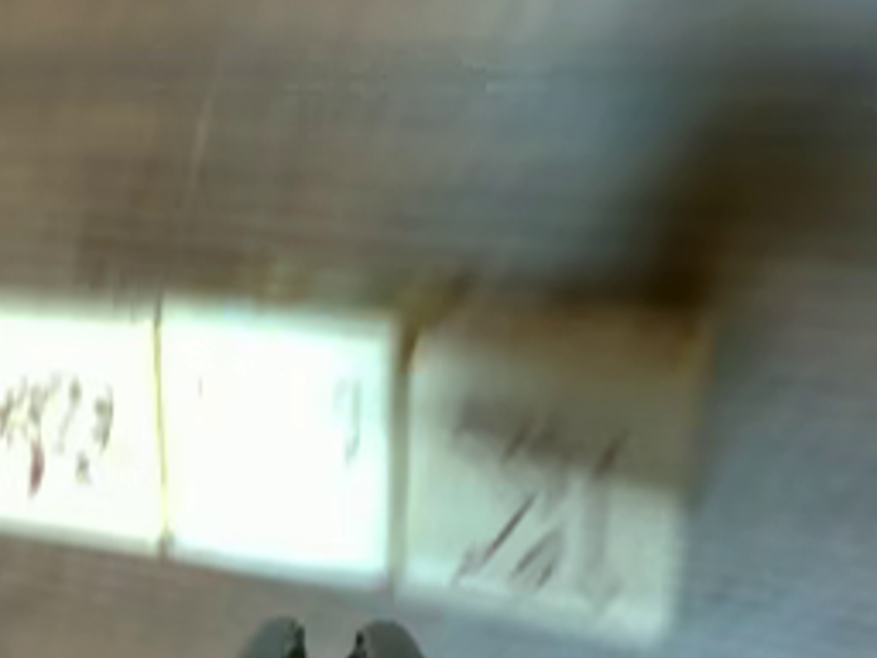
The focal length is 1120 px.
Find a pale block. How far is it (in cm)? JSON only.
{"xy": [275, 368], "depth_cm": 12.6}
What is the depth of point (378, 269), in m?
0.151
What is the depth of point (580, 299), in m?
0.142
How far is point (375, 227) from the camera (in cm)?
15.0
